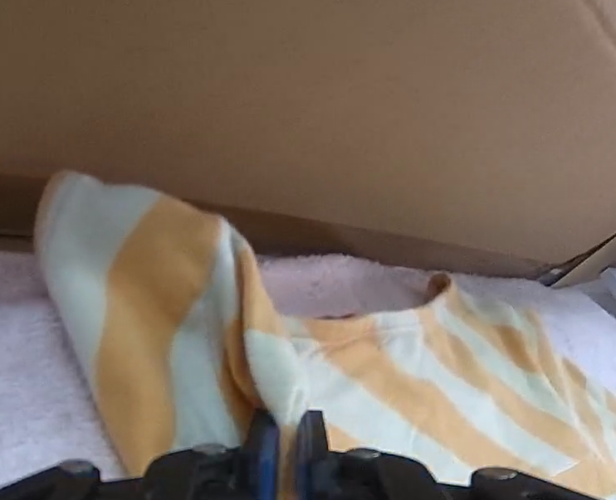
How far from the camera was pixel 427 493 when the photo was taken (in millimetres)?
88

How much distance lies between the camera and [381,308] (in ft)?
0.919

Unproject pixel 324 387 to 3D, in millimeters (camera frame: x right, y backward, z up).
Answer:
(5, -199, -45)

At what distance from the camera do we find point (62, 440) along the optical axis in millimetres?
140

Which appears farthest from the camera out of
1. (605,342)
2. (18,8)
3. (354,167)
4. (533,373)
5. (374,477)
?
(605,342)

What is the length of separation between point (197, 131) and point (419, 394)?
0.132 meters

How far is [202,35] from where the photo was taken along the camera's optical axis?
151mm

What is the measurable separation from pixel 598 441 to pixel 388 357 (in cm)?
18.0

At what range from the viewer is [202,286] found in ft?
0.525

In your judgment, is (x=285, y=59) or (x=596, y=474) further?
(x=596, y=474)

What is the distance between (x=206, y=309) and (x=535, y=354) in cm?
23.4

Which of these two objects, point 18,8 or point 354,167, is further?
point 354,167

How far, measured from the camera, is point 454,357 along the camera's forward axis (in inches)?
10.86

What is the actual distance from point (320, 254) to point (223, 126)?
0.113 meters

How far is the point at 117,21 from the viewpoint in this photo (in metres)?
0.136

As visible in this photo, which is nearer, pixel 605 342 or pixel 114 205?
pixel 114 205

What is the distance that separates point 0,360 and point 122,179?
7.0 centimetres

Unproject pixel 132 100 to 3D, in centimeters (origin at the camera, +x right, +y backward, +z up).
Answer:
(-4.8, -16.1, 4.1)

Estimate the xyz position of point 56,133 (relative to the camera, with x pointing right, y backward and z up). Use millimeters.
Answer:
(-68, -158, 32)

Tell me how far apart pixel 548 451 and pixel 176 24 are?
25.3 centimetres

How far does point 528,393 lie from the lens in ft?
0.998

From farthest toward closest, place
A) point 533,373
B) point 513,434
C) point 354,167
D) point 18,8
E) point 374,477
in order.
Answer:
point 533,373
point 513,434
point 354,167
point 18,8
point 374,477

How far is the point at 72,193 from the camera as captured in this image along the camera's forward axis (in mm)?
159
